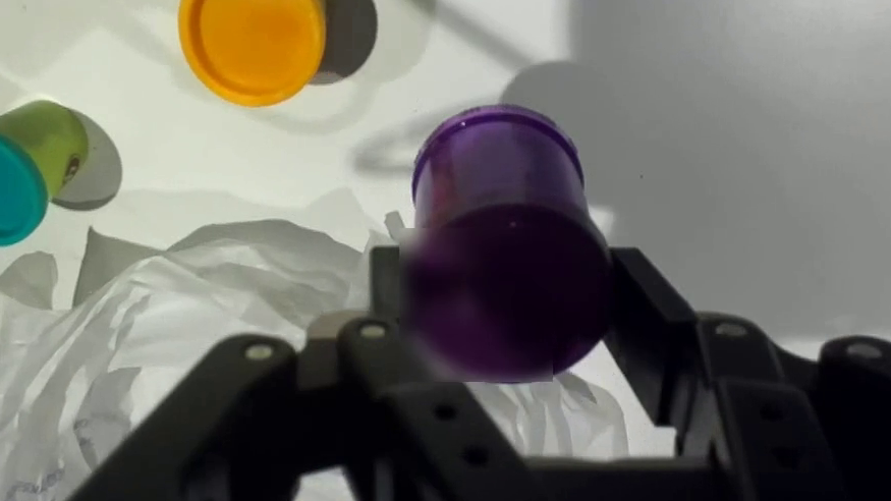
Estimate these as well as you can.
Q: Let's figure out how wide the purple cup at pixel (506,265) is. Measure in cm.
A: 3.7 cm.
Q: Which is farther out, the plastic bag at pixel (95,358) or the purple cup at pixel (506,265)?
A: The plastic bag.
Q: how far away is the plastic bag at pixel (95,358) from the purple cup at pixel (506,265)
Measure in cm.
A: 25.9 cm.
